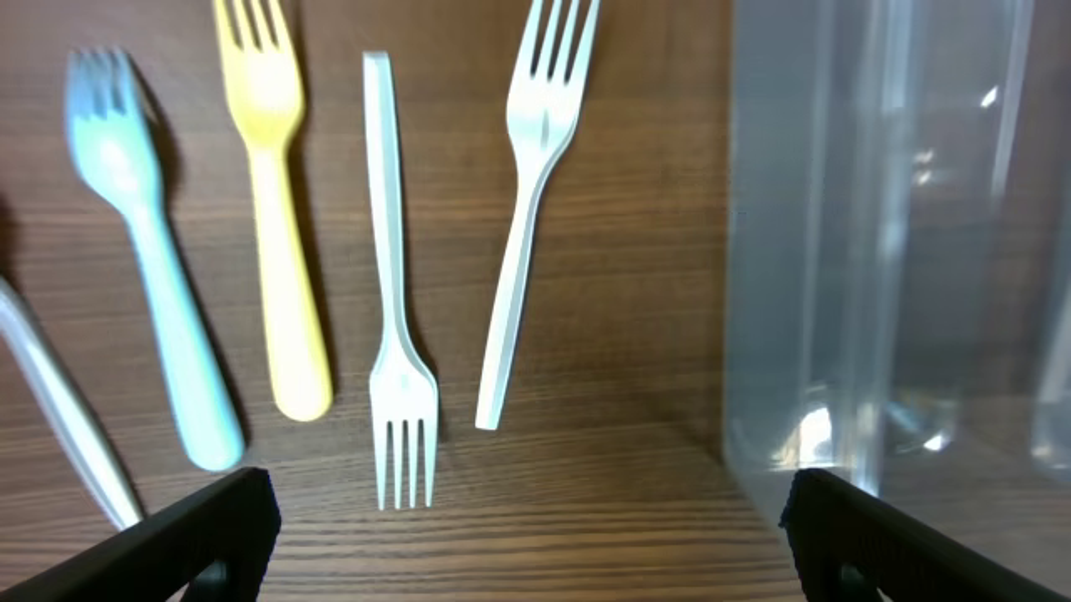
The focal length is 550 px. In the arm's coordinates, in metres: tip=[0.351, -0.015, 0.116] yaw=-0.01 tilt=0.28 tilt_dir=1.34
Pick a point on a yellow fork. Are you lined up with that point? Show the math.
Yellow fork: at (261, 77)
Going straight down, the gripper lands at: (513, 329)
Offset right in the picture ≈ -0.089 m
Offset up in the picture ≈ 0.092 m
Picture right, in the arm's axes = (cos(yaw), sin(yaw)) = (cos(-0.01), sin(-0.01)) = (1.000, -0.010)
Picture up, in the arm's axes = (-sin(yaw), cos(yaw)) = (0.010, 1.000)
Move = offset right × picture right + offset up × picture up = -0.089 × (1.000, -0.010) + 0.092 × (0.010, 1.000) = (-0.088, 0.093) m
Target = tip + move = (0.351, -0.015) + (-0.088, 0.093) = (0.263, 0.078) m
Length of the move = √((-0.088)² + 0.093²) = 0.128 m
Lined up (within 0.02 m)? 0.128 ≥ 0.02, so no
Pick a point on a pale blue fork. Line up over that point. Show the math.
Pale blue fork: at (109, 141)
Going straight down, the gripper lands at: (513, 329)
Offset right in the picture ≈ -0.139 m
Offset up in the picture ≈ 0.070 m
Picture right, in the arm's axes = (cos(yaw), sin(yaw)) = (cos(-0.01), sin(-0.01)) = (1.000, -0.010)
Picture up, in the arm's axes = (-sin(yaw), cos(yaw)) = (0.010, 1.000)
Move = offset right × picture right + offset up × picture up = -0.139 × (1.000, -0.010) + 0.070 × (0.010, 1.000) = (-0.138, 0.071) m
Target = tip + move = (0.351, -0.015) + (-0.138, 0.071) = (0.213, 0.056) m
Length of the move = √((-0.138)² + 0.071²) = 0.155 m
Lined up to begin with (within 0.02 m)? 0.155 ≥ 0.02, so no
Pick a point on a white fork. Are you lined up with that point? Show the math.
White fork: at (544, 92)
Going straight down, the gripper lands at: (513, 329)
Offset right in the picture ≈ 0.011 m
Offset up in the picture ≈ 0.090 m
Picture right, in the arm's axes = (cos(yaw), sin(yaw)) = (cos(-0.01), sin(-0.01)) = (1.000, -0.010)
Picture up, in the arm's axes = (-sin(yaw), cos(yaw)) = (0.010, 1.000)
Move = offset right × picture right + offset up × picture up = 0.011 × (1.000, -0.010) + 0.090 × (0.010, 1.000) = (0.012, 0.090) m
Target = tip + move = (0.351, -0.015) + (0.012, 0.090) = (0.363, 0.075) m
Length of the move = √(0.012² + 0.090²) = 0.091 m
Lined up (within 0.02 m)? 0.091 ≥ 0.02, so no
